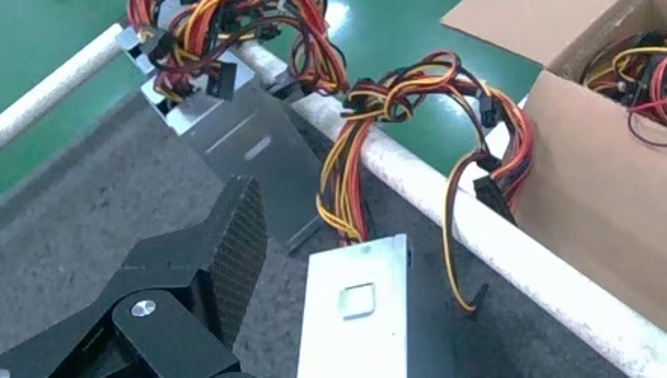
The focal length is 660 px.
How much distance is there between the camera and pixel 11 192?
0.790 metres

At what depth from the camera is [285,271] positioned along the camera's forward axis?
554 mm

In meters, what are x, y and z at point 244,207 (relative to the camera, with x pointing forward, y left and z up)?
(0.148, 0.019, -0.004)

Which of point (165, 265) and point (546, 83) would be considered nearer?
point (165, 265)

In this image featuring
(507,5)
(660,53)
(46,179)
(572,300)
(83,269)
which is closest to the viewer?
(572,300)

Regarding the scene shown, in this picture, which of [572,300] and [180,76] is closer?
[572,300]

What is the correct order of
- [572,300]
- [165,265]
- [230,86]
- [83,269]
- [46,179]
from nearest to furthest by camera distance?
[165,265]
[572,300]
[230,86]
[83,269]
[46,179]

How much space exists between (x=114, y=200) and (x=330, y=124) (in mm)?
304

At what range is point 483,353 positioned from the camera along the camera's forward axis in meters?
0.418

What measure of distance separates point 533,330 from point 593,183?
0.332ft

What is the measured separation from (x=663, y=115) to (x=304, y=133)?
27.6 cm

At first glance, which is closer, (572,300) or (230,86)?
(572,300)

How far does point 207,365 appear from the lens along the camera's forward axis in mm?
97

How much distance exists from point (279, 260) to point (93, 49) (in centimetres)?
35.6

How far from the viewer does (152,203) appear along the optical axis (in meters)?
0.679

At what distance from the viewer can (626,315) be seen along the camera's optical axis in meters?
0.310

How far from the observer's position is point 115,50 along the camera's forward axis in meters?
0.756

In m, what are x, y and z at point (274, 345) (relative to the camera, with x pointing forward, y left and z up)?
(0.517, 0.043, -0.118)

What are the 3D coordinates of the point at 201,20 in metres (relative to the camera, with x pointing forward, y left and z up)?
(0.390, 0.075, 0.098)

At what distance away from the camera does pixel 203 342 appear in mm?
102

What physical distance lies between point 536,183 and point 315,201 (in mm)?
183

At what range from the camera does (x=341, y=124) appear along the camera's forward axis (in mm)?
498
